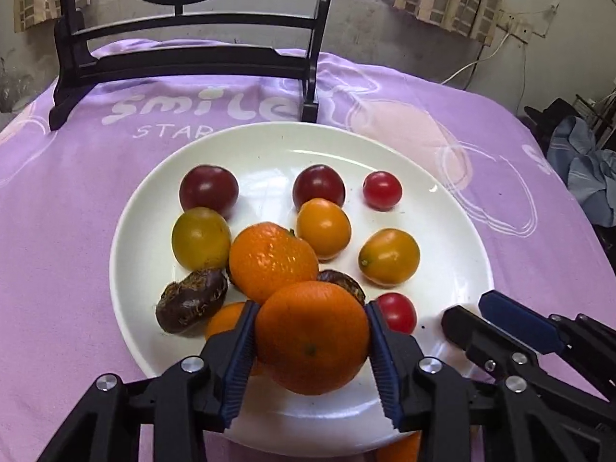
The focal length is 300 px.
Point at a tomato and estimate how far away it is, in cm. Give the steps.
Location: (317, 181)
Endpoints: (292, 188), (344, 184)
Size in the image = √((344 − 292)² + (188 − 184)²) = 52 px
Real size ≈ 3.6 cm
Distance from the camera = focal length × real size ÷ size in the image = 300 × 3.6 ÷ 52 = 20.8 cm
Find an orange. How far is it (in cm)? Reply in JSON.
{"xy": [312, 329], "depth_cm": 9.5}
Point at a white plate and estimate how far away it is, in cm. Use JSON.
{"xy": [341, 422], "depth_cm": 12.7}
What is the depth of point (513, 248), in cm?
24.7
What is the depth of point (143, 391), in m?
0.070
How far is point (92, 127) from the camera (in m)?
0.253
